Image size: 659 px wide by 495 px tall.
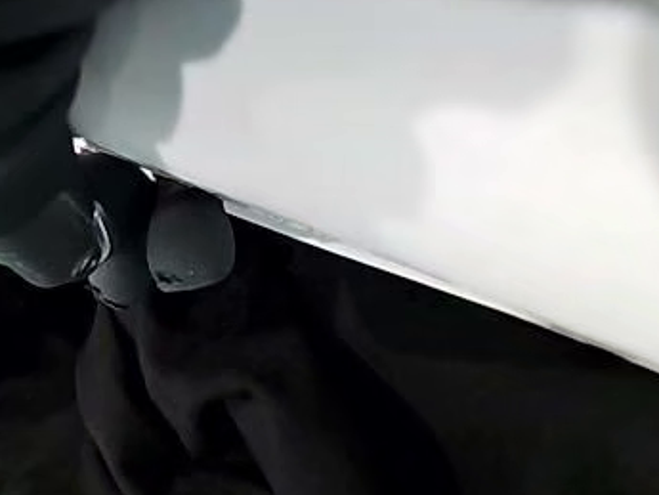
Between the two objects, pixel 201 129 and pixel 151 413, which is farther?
pixel 151 413

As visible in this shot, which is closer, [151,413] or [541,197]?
[541,197]

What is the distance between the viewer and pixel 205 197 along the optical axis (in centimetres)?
9.9

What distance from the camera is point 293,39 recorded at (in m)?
0.063

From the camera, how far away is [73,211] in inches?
3.38

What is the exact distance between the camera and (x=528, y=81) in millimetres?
56

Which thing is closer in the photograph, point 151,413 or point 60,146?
point 60,146

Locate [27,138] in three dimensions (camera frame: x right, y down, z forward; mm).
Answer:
(-37, -13, 68)

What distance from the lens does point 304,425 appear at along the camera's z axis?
0.373ft

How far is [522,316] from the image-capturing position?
0.226ft

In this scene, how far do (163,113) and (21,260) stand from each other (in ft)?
0.111

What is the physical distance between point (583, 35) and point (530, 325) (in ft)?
0.231

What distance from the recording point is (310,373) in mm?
116

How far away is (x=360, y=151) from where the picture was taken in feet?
0.210

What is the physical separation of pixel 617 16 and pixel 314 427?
85 millimetres

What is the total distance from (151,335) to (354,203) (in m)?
0.071

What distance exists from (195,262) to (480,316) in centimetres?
5.5

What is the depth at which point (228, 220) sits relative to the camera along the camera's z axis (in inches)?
4.09

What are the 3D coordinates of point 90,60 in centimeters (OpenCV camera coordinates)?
(-3.1, -2.4, 7.5)

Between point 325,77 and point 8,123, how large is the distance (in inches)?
1.41

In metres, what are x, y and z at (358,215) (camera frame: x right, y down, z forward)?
(0.003, -0.003, 0.067)

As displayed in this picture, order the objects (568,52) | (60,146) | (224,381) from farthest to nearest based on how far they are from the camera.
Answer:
(224,381) > (60,146) > (568,52)

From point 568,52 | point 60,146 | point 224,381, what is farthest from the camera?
point 224,381
